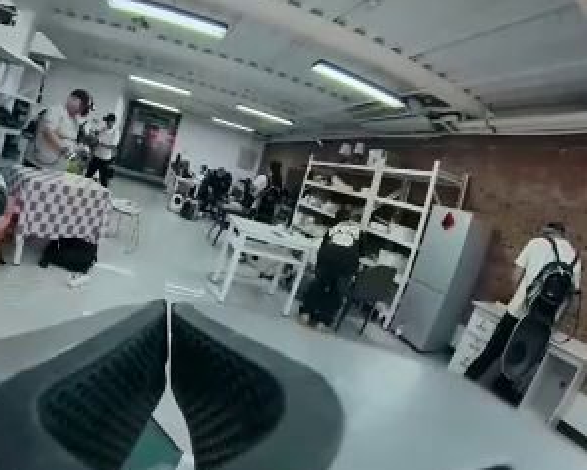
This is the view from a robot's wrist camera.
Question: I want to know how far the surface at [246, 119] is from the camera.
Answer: 8.57 m

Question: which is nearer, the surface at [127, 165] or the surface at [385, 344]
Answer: The surface at [385, 344]

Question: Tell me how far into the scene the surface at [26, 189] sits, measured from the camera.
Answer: 2.49 m

